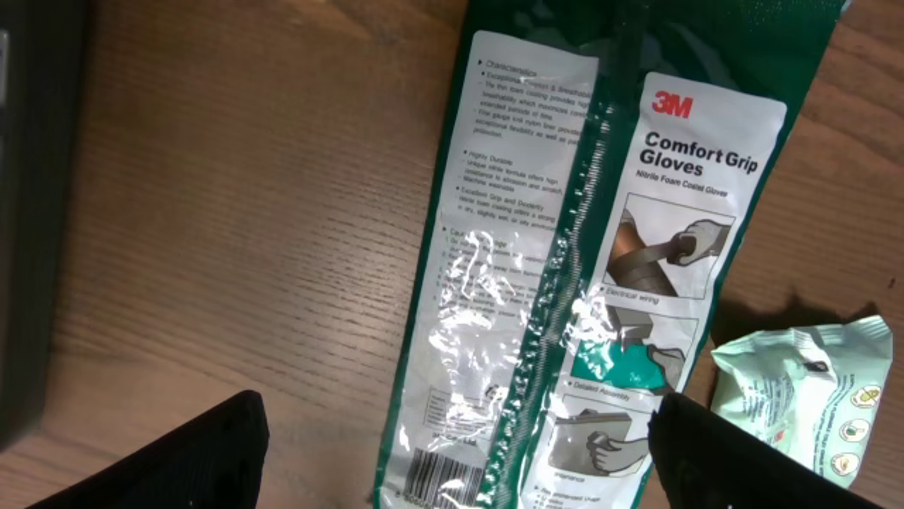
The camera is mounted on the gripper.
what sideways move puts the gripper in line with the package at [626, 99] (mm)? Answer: 67 millimeters to the right
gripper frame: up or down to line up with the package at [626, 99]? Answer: up
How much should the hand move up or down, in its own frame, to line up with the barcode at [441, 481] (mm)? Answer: 130 millimeters down
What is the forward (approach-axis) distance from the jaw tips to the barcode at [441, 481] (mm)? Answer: 85 millimeters
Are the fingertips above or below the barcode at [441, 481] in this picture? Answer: above
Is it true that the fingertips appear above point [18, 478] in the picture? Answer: yes
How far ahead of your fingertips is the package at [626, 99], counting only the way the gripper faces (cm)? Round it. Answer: 11 centimeters
